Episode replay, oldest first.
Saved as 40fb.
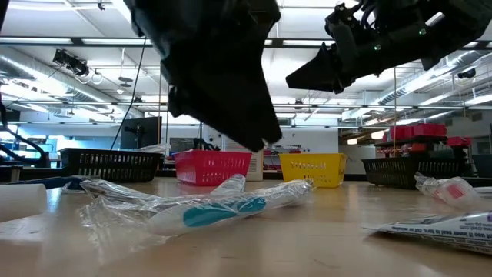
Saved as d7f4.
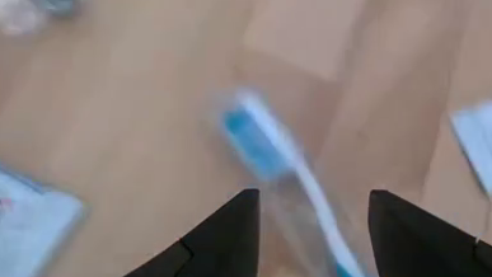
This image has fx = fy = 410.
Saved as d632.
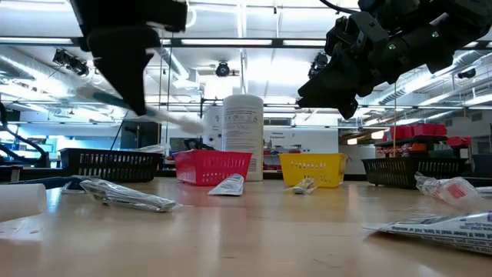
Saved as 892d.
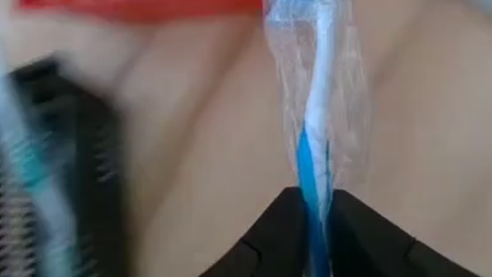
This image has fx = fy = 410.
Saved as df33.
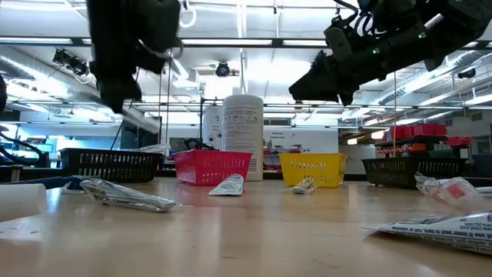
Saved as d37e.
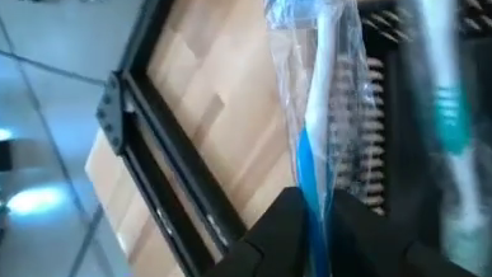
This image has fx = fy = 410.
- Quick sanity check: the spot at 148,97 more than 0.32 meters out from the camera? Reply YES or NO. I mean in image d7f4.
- NO
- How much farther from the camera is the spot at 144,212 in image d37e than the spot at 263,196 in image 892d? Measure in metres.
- 0.190 meters
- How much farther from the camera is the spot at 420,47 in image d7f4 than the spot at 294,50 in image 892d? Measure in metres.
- 0.060 meters
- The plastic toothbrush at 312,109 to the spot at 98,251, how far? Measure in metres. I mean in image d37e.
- 2.567 meters
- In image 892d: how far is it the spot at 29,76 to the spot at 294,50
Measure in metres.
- 0.179 meters
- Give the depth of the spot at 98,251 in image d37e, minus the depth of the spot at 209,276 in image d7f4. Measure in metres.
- 2.373 meters
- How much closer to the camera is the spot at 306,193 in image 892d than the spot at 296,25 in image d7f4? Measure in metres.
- 0.080 meters
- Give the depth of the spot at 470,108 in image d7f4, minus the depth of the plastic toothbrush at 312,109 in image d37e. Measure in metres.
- 0.065 meters
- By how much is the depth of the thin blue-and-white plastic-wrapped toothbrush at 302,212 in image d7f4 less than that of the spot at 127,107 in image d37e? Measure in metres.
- 0.248 meters
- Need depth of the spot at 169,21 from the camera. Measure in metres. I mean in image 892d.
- 0.261 meters
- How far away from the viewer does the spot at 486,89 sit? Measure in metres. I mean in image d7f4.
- 0.177 meters
